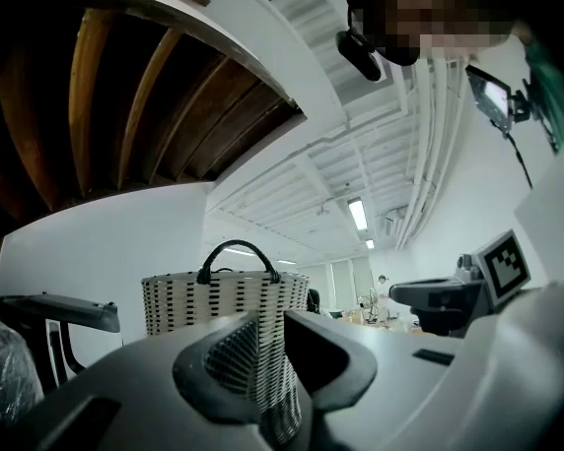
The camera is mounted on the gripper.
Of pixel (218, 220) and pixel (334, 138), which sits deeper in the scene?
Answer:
pixel (218, 220)
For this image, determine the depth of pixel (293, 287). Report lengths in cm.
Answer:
29.2 cm
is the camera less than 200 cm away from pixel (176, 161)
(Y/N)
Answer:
Y
